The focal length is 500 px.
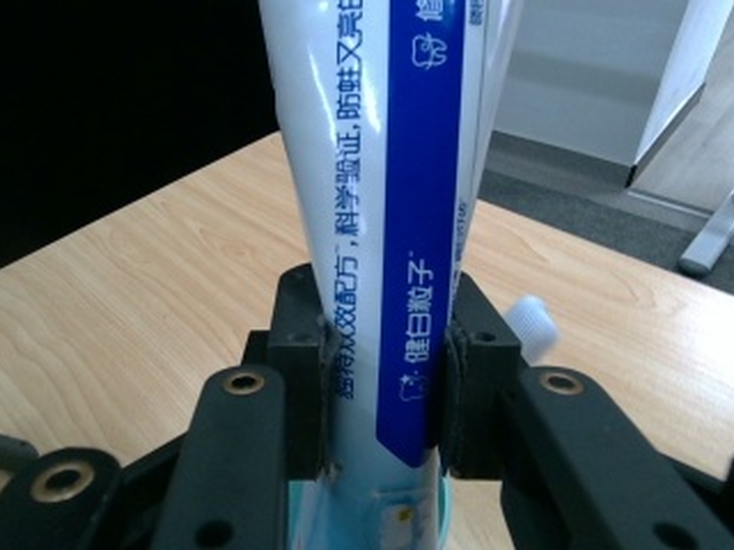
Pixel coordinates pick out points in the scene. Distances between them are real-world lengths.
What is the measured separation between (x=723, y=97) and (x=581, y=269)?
202.6 centimetres

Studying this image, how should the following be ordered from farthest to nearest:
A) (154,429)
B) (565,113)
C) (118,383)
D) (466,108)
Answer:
(565,113) > (118,383) > (154,429) > (466,108)

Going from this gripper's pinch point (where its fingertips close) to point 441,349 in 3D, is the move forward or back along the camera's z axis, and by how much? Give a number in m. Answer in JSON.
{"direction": "back", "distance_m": 0.032}

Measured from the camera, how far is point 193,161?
2.863ft

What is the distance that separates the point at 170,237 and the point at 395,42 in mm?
446

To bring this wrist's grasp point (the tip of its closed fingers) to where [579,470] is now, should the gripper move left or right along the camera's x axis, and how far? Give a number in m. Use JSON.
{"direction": "right", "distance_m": 0.023}

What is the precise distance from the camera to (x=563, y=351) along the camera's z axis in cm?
35.1

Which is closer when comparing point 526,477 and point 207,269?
point 526,477

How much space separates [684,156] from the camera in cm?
164.7

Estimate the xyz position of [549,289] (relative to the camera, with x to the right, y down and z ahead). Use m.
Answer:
(0.140, 0.011, 0.397)

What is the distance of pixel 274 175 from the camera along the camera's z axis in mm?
543

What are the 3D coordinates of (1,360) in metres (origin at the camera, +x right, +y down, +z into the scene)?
(-0.280, 0.066, 0.358)

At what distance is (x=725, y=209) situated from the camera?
1398mm

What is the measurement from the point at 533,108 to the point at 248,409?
66.24 inches

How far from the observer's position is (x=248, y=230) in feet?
1.54

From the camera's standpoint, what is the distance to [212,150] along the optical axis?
0.89 metres

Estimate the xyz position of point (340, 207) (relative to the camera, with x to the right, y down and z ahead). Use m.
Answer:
(-0.004, -0.010, 0.073)

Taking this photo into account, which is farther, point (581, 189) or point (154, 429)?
point (581, 189)

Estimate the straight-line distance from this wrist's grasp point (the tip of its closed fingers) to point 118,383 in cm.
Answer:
29.5

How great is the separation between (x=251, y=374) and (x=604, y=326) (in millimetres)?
349

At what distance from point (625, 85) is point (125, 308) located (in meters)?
1.44

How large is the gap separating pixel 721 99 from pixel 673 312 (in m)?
2.02

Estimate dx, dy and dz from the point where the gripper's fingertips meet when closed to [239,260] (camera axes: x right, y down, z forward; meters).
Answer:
(-0.114, -0.020, 0.325)

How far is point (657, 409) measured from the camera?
1.040 feet

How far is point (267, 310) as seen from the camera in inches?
15.32

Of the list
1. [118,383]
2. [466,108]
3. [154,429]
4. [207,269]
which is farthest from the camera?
[207,269]

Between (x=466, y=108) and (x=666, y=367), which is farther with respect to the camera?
(x=666, y=367)
